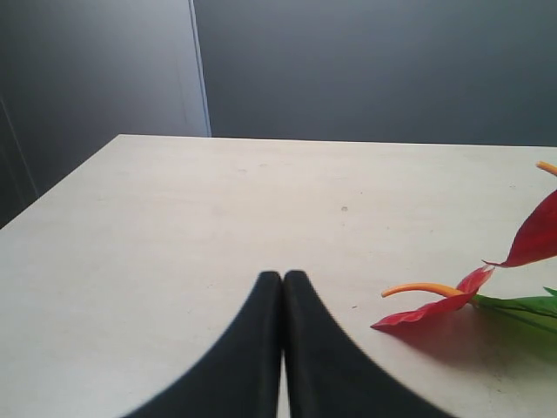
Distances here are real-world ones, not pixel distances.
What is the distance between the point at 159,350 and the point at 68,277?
0.505 ft

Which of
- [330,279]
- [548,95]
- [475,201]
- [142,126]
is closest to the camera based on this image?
[330,279]

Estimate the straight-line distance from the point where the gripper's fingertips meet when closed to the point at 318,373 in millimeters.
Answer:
49

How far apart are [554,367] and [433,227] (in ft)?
0.65

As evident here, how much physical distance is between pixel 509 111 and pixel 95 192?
3.051 feet

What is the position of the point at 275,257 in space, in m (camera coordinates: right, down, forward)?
(-0.002, 0.072, 0.459)

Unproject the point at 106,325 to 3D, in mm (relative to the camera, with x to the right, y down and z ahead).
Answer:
(-151, 120, 383)

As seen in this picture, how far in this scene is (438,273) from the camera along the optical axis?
0.43 metres

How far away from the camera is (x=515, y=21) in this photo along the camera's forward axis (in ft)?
3.03

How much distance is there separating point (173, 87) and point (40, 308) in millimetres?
782

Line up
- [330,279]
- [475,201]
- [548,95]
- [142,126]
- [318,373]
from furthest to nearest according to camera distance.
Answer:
[142,126] → [548,95] → [475,201] → [330,279] → [318,373]

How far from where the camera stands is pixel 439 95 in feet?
3.39

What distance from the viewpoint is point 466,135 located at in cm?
107.7

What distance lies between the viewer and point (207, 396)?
2.46 inches

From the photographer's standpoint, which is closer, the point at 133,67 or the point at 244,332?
the point at 244,332

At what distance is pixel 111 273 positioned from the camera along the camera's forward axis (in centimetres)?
44.6

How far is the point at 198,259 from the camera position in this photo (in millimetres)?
459

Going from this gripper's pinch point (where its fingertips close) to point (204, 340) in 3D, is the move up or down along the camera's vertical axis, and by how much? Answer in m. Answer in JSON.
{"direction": "down", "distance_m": 0.095}

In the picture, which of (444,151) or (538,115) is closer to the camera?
(444,151)

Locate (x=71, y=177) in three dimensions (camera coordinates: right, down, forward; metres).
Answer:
(-0.309, -0.019, 0.651)

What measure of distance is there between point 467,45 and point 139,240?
83.9 cm

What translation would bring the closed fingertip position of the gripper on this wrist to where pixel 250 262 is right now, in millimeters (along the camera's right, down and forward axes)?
(-30, 45, 333)

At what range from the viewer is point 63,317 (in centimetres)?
39.4

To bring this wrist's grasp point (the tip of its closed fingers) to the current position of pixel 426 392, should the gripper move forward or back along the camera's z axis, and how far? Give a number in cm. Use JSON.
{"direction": "forward", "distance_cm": 19.1}

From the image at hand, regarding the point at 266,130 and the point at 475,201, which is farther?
the point at 266,130

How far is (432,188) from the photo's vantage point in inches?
22.85

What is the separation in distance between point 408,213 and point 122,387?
363 millimetres
